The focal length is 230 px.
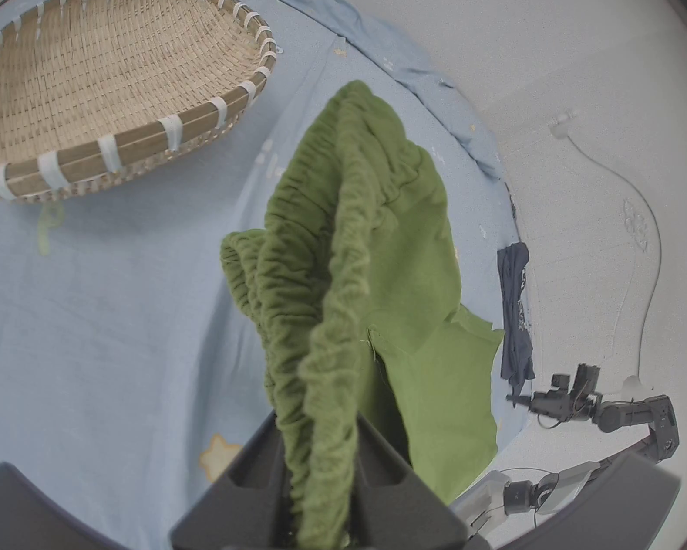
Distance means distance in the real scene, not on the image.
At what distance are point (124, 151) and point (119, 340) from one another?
0.353 feet

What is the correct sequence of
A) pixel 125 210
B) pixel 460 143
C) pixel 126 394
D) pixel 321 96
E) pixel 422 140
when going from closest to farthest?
pixel 126 394 → pixel 125 210 → pixel 321 96 → pixel 422 140 → pixel 460 143

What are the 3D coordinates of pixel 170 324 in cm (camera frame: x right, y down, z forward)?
(-10.8, 3.1, 11.5)

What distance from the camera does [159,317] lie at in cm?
11.1

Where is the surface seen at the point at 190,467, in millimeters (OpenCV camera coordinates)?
(-96, 127, 96)

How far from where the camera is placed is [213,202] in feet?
0.49

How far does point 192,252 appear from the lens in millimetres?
133

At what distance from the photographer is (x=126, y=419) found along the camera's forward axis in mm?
82

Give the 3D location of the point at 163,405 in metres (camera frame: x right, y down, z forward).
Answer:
(-0.109, 0.080, 0.099)

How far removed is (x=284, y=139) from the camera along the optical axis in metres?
0.20

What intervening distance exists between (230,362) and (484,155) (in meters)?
0.97

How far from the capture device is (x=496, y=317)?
1.592 feet

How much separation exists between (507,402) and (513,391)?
6.4 cm

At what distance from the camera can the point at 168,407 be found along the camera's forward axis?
0.330 feet

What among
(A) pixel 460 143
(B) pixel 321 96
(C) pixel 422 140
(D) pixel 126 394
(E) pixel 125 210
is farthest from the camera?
(A) pixel 460 143

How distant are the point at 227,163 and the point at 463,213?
1.570 feet

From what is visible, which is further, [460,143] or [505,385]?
[460,143]

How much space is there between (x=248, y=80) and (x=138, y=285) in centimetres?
14.3

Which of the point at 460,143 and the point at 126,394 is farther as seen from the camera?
the point at 460,143

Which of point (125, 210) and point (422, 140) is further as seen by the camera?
point (422, 140)

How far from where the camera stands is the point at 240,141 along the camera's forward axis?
0.17 m

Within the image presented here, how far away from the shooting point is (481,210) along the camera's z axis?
0.58 meters

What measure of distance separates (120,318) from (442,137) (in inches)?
29.14
